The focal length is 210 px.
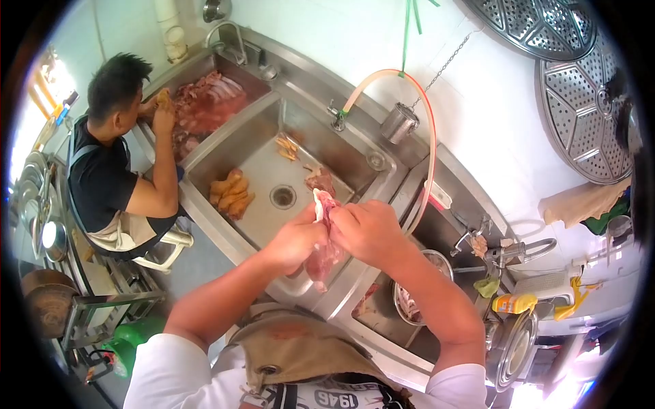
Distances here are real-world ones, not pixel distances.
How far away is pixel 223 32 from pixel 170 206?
1.036 metres

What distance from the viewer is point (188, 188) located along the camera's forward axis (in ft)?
1.833

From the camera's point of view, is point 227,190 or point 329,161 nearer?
point 227,190

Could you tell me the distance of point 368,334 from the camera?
0.547 m

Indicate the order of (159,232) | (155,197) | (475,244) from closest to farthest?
(155,197) < (159,232) < (475,244)

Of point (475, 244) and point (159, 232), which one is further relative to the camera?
point (475, 244)

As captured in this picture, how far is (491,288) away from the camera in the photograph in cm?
64.4

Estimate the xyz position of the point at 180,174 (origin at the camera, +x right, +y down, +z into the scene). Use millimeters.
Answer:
(-515, -87, 598)

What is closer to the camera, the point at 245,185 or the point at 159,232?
the point at 159,232

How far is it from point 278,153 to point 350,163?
13.62 inches

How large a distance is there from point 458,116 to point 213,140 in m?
0.793

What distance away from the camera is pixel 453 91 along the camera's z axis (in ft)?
1.540

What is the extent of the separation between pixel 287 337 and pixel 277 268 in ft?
0.417

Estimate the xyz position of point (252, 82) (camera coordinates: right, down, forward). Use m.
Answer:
(-0.463, -0.709, 1.074)

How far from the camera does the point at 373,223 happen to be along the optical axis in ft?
0.860

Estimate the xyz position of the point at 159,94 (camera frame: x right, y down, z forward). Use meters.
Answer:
(-0.665, -0.413, 0.548)

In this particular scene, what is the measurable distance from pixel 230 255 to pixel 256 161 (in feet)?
1.845

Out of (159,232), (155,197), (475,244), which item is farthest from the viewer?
(475,244)

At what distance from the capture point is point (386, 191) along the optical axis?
738 mm

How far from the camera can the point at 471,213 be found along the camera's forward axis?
0.756 metres

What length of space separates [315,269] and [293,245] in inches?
3.12

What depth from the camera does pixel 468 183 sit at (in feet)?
2.111

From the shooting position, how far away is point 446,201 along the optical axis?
73.4 centimetres
